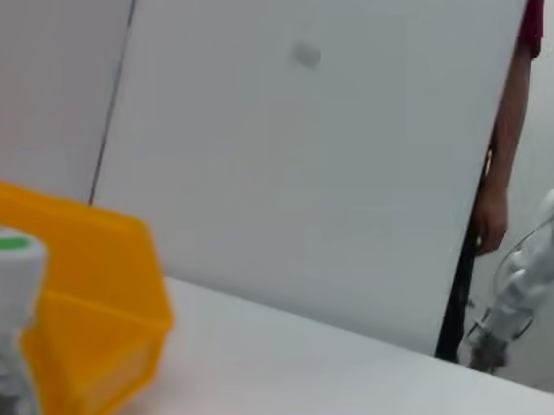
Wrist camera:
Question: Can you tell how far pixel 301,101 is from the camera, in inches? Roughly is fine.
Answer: 33 in

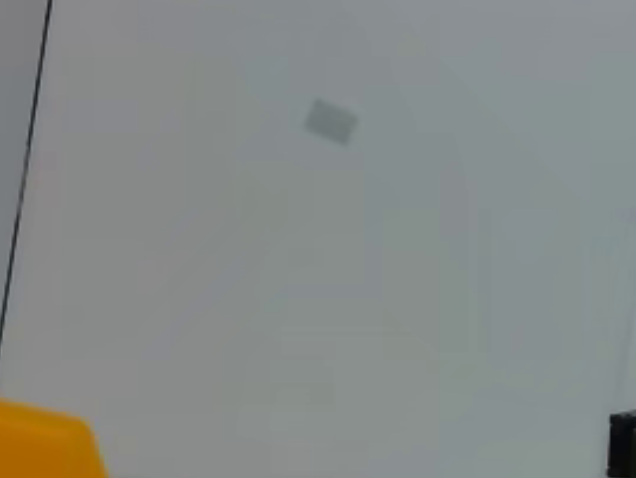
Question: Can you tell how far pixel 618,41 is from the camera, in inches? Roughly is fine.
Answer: 34 in

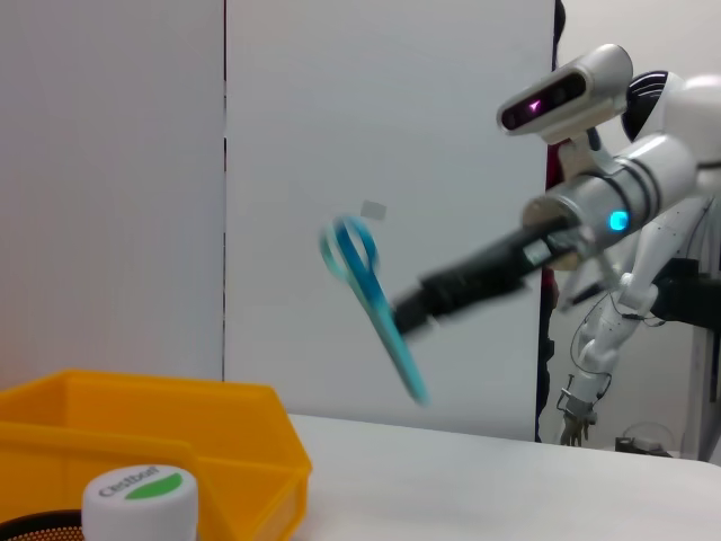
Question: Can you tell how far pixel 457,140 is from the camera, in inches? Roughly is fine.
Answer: 32 in

